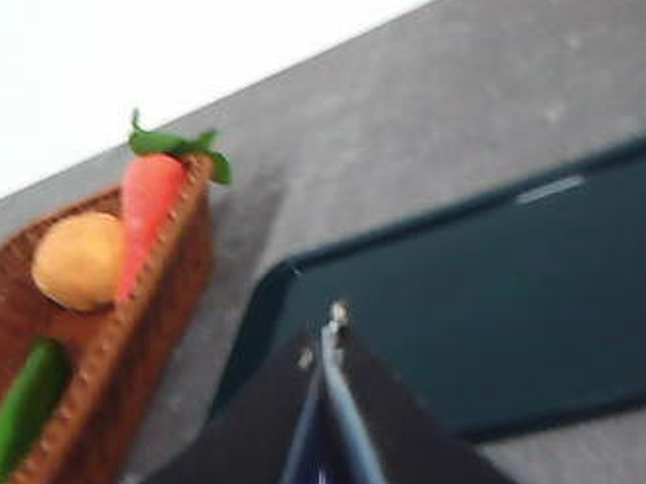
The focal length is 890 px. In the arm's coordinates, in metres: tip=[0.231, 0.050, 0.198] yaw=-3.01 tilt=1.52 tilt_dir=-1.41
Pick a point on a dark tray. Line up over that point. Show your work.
Dark tray: at (522, 286)
Going straight down, the gripper lands: below the image
Error right in the image ≈ 0.019 m
Error up in the image ≈ 0.254 m
Image right, in the arm's axes = (cos(yaw), sin(yaw)) = (cos(-3.01), sin(-3.01)) = (-0.991, -0.131)
Image up, in the arm's axes = (-sin(yaw), cos(yaw)) = (0.131, -0.991)
Move = error right × image right + error up × image up = 0.019 × (-0.991, -0.131) + 0.254 × (0.131, -0.991) = (0.014, -0.254) m
Goal = tip + move = (0.231, 0.050) + (0.014, -0.254) = (0.245, -0.204) m
Distance to move = √(0.014² + (-0.254)²) = 0.254 m
Already lined up (within 0.02 m)? 0.254 ≥ 0.02, so no
